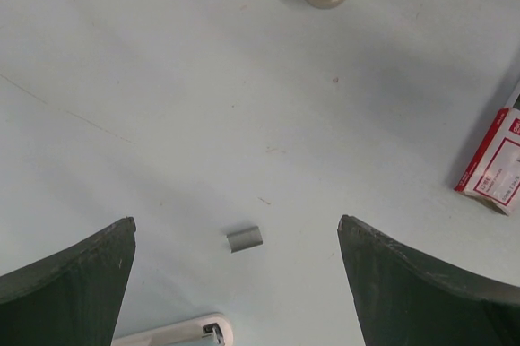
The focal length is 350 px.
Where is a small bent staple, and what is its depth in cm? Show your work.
Position in the image: (247, 238)
Endpoints: (229, 244), (260, 235)
Size in the image = sqrt((260 - 229)^2 + (244 - 235)^2) = 32 px
Physical size ≈ 2.5 cm
Depth = focal length * physical size / size in the image = 350 * 2.5 / 32 = 27.3 cm
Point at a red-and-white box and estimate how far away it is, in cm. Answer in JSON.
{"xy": [492, 178], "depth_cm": 24.6}
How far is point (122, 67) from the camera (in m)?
0.266
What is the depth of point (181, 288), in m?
0.278
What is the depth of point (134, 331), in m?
0.284
